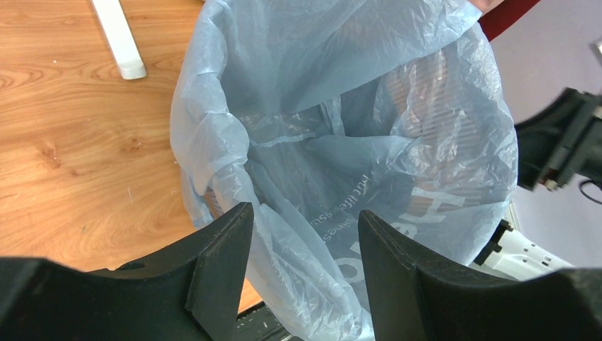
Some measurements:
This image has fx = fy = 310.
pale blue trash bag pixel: (355,128)
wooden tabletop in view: yes
